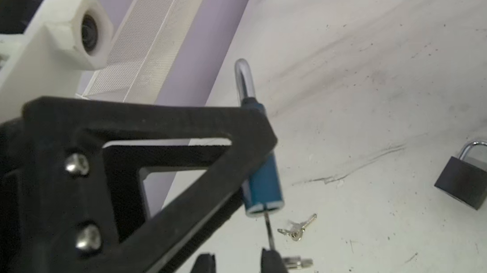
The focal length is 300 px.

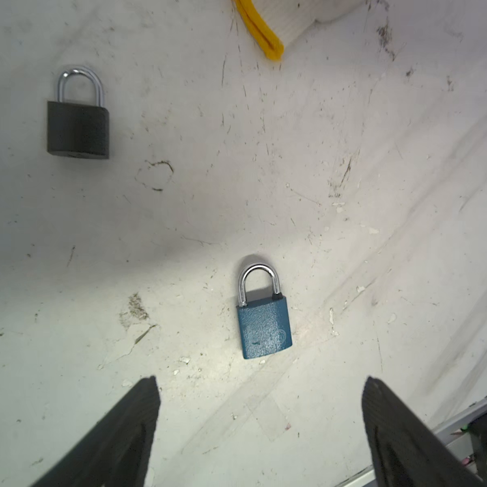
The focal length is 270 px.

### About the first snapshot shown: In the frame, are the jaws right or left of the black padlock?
left

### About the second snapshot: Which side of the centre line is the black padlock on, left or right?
left

